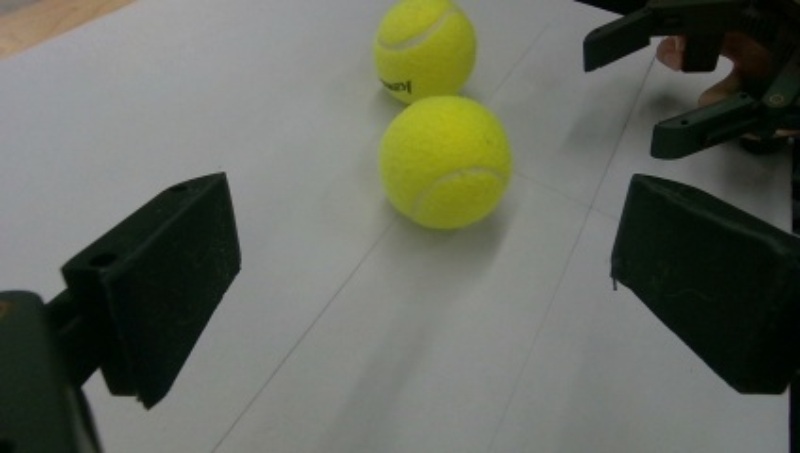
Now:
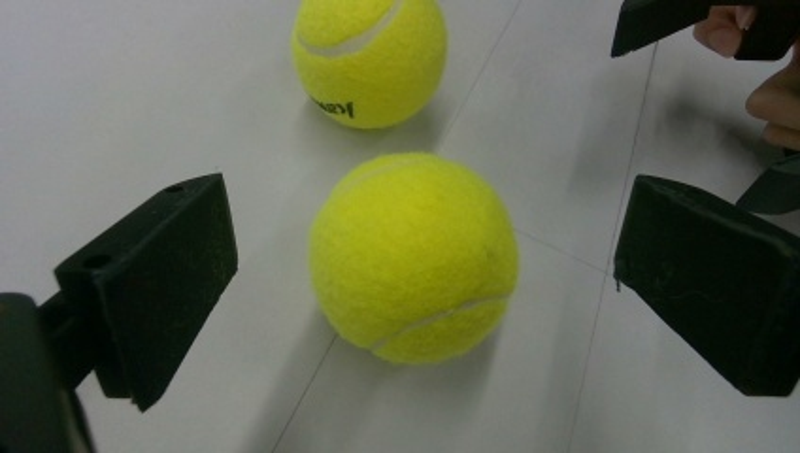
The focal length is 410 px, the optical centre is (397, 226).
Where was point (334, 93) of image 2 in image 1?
[399, 74]
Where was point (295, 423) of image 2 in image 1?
[363, 264]
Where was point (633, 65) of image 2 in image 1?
[628, 70]
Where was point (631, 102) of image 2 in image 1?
[624, 100]
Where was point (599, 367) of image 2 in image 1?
[577, 259]
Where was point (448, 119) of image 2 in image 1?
hidden
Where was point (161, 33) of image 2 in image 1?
[284, 48]
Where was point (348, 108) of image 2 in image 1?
[407, 85]
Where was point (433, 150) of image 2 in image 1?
hidden
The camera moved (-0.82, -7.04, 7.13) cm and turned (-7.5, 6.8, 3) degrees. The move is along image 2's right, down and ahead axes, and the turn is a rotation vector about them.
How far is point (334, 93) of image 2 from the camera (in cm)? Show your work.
Match in image 1: (399, 74)
Lens distortion: small
With the camera's turn undone = (399, 74) rotated by (7.5, -6.8, -3) degrees = (339, 9)
Disparity in y = 9 - 93 = -84 px
Pixels from centre = 9 - 226 = -217 px
Depth = (focal length * move down - pixels from centre * move ahead) / disparity = (410 * (-7.04) - (-217) * 7.13) / (-84) = (-2886.4 - (-1547.21)) / (-84) = -1339.19 / (-84) = 15.9 cm
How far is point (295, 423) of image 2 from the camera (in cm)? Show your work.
Match in image 1: (363, 264)
Lens distortion: small
With the camera's turn undone = (363, 264) rotated by (7.5, -6.8, -3) degrees = (314, 213)
Disparity in y = 213 - 423 = -210 px
Pixels from centre = 213 - 226 = -13 px
Depth = (focal length * move down - pixels from centre * move ahead) / disparity = (410 * (-7.04) - (-13) * 7.13) / (-210) = (-2886.4 - (-92.69)) / (-210) = -2793.71 / (-210) = 13.3 cm
